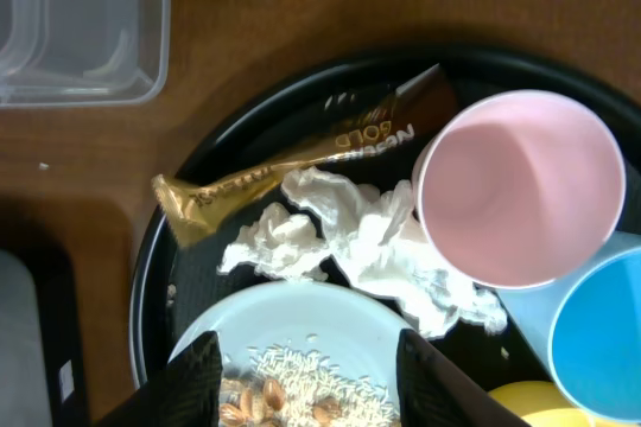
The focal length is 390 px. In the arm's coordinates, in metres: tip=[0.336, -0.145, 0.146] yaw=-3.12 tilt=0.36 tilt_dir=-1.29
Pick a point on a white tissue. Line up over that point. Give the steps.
White tissue: at (347, 243)
Where the gripper would land: (331, 254)
Gap right in the picture ≈ 0.008 m
Gap up in the picture ≈ 0.007 m
Picture right, in the arm's axes = (cos(yaw), sin(yaw)) = (cos(-3.12), sin(-3.12)) = (-1.000, -0.022)
Picture up, in the arm's axes = (-sin(yaw), cos(yaw)) = (0.022, -1.000)
Move = gap right * picture right + gap up * picture up = 0.008 * (-1.000, -0.022) + 0.007 * (0.022, -1.000) = (-0.008, -0.007) m
New position = tip + move = (0.336, -0.145) + (-0.008, -0.007) = (0.328, -0.152) m
Distance to move = sqrt((-0.008)^2 + (-0.007)^2) = 0.011 m
Lined up already (within 0.02 m)? 0.011 < 0.02, so yes
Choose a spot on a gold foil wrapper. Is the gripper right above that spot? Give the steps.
Gold foil wrapper: at (287, 166)
Where the gripper would land: (331, 254)
Gap right in the picture ≈ -0.024 m
Gap up in the picture ≈ 0.048 m
Picture right, in the arm's axes = (cos(yaw), sin(yaw)) = (cos(-3.12), sin(-3.12)) = (-1.000, -0.022)
Picture up, in the arm's axes = (-sin(yaw), cos(yaw)) = (0.022, -1.000)
Move = gap right * picture right + gap up * picture up = -0.024 * (-1.000, -0.022) + 0.048 * (0.022, -1.000) = (0.025, -0.047) m
New position = tip + move = (0.336, -0.145) + (0.025, -0.047) = (0.361, -0.192) m
Distance to move = sqrt(0.025^2 + (-0.047)^2) = 0.053 m
Lined up (within 0.02 m)? 0.053 >= 0.02, so no
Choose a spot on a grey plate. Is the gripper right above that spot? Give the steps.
Grey plate: at (287, 326)
Where the gripper would land: (331, 254)
Gap right in the picture ≈ -0.029 m
Gap up in the picture ≈ -0.054 m
Picture right, in the arm's axes = (cos(yaw), sin(yaw)) = (cos(-3.12), sin(-3.12)) = (-1.000, -0.022)
Picture up, in the arm's axes = (-sin(yaw), cos(yaw)) = (0.022, -1.000)
Move = gap right * picture right + gap up * picture up = -0.029 * (-1.000, -0.022) + (-0.054) * (0.022, -1.000) = (0.028, 0.055) m
New position = tip + move = (0.336, -0.145) + (0.028, 0.055) = (0.364, -0.090) m
Distance to move = sqrt(0.028^2 + 0.055^2) = 0.062 m
Lined up (within 0.02 m)? 0.062 >= 0.02, so no
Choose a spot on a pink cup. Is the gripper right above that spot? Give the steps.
Pink cup: at (521, 190)
Where the gripper would land: (331, 254)
Gap right in the picture ≈ 0.099 m
Gap up in the picture ≈ 0.036 m
Picture right, in the arm's axes = (cos(yaw), sin(yaw)) = (cos(-3.12), sin(-3.12)) = (-1.000, -0.022)
Picture up, in the arm's axes = (-sin(yaw), cos(yaw)) = (0.022, -1.000)
Move = gap right * picture right + gap up * picture up = 0.099 * (-1.000, -0.022) + 0.036 * (0.022, -1.000) = (-0.098, -0.038) m
New position = tip + move = (0.336, -0.145) + (-0.098, -0.038) = (0.238, -0.183) m
Distance to move = sqrt((-0.098)^2 + (-0.038)^2) = 0.105 m
Lined up (within 0.02 m)? 0.105 >= 0.02, so no
